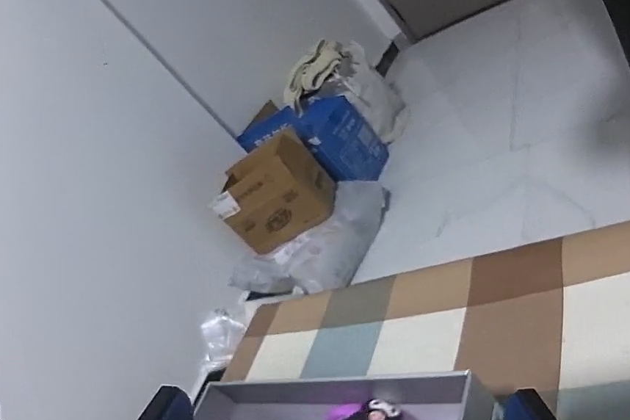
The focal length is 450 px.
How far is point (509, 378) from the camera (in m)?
0.218
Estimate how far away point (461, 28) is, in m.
2.052
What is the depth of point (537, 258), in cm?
25.8
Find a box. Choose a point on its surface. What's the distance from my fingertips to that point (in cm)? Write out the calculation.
Where the fingertips would meet: pixel (353, 394), depth ≈ 12.9 cm
Box: pixel (278, 192), depth ≈ 114.1 cm
Forward = object depth - fingertip depth = 114.1 - 12.9 = 101.2 cm
Right of the fingertips ≈ -18.3 cm
Down from the fingertips ≈ -23.4 cm
Distance = √(forward² + right² + down²) = √(101.2² + (-18.3)² + (-23.4)²) = 105.5 cm
